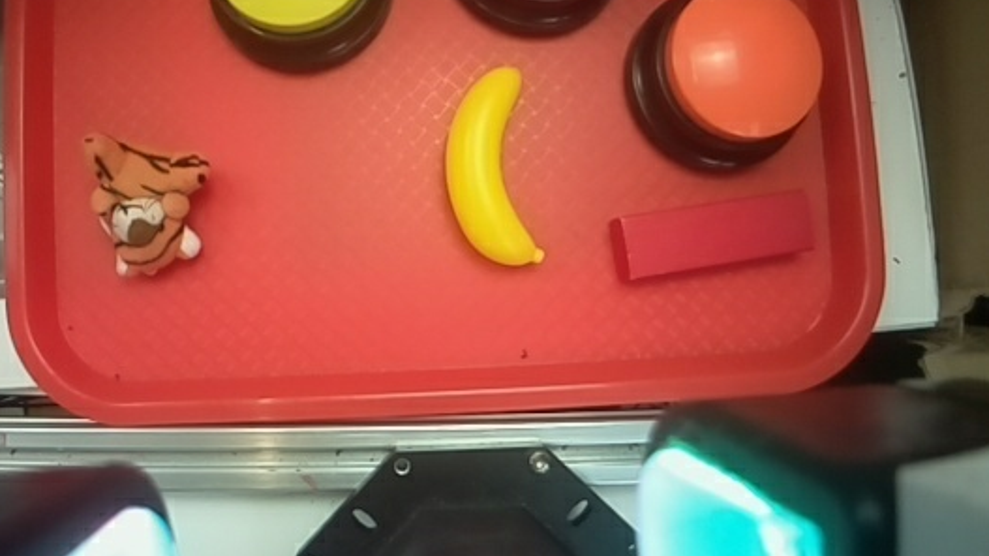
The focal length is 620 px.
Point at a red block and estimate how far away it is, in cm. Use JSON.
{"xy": [712, 233], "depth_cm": 29.3}
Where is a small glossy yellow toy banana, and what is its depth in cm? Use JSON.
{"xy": [488, 169], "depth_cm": 28.7}
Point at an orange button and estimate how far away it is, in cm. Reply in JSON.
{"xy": [736, 64], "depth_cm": 26.6}
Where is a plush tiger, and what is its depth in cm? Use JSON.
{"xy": [141, 198], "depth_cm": 27.8}
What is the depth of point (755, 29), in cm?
26.5
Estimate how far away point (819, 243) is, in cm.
30.5
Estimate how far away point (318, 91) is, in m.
0.303
